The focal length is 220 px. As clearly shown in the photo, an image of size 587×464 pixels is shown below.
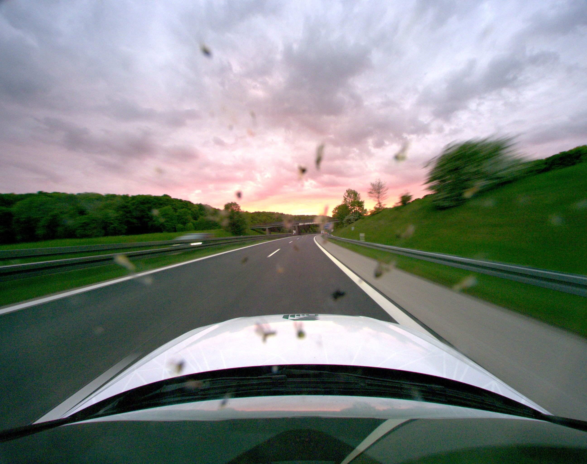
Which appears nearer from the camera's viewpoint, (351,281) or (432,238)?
(351,281)

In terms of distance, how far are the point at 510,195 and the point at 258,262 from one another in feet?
50.3

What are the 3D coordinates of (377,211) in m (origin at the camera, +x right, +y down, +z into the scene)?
(17.75, -4.22, 48.92)

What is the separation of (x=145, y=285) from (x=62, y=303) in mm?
1706

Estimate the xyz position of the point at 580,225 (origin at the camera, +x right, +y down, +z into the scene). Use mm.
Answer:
(9896, -195, 7689)

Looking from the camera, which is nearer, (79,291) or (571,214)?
(79,291)

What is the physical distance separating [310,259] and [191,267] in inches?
232

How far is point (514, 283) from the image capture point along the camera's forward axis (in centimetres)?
530

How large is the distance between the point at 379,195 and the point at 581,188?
40823mm

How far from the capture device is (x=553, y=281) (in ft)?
12.3

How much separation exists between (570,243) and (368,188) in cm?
4436

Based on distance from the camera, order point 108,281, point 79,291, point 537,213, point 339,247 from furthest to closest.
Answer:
point 339,247, point 537,213, point 108,281, point 79,291

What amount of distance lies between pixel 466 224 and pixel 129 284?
16441 millimetres

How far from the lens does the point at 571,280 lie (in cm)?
346

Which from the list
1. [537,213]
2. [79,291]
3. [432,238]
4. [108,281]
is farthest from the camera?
[432,238]

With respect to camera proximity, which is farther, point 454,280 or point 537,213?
point 537,213

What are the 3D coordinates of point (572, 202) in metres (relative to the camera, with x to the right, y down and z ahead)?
(11.41, -1.15, 9.11)

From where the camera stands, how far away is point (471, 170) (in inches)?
664

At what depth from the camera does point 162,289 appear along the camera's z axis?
19.8 ft

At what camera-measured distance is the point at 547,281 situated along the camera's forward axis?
12.6 ft

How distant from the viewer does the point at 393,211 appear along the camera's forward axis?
3638cm

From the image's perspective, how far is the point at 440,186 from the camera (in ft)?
62.9

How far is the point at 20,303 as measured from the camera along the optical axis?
4.86 m
